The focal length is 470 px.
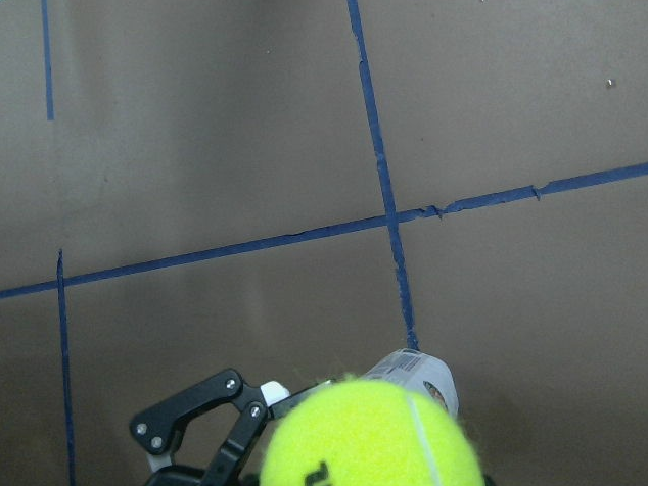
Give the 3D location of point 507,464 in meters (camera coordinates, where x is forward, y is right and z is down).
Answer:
(0.393, 0.153, 0.184)

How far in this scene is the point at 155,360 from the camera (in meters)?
0.51

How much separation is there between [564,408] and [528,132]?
0.770ft

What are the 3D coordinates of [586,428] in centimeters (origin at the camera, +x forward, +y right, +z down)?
(37.8, 21.0, 14.9)

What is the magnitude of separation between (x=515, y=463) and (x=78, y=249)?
505 millimetres

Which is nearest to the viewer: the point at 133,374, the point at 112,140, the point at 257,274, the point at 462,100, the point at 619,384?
the point at 619,384

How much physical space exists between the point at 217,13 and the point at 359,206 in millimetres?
277

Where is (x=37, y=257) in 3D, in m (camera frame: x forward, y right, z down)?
(0.571, -0.346, 0.018)

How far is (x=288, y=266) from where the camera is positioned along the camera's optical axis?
0.47 m

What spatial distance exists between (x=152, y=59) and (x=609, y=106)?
1.552 ft

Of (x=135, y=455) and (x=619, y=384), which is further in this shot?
(x=135, y=455)

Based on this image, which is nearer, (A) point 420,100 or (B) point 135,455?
(A) point 420,100

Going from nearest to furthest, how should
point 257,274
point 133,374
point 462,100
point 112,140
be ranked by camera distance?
point 462,100 < point 257,274 < point 133,374 < point 112,140

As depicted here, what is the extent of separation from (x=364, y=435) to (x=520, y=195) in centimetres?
33.9

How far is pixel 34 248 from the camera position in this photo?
22.60 inches

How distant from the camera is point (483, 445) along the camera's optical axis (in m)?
0.40

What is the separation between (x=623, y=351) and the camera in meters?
0.37

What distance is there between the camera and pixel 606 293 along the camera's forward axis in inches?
15.04

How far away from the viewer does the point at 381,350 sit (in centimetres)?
43.3

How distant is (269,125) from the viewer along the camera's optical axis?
0.49 m

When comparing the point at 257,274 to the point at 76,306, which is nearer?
the point at 257,274

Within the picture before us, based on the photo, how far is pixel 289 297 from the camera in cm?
46.6

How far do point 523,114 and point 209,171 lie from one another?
0.32 metres
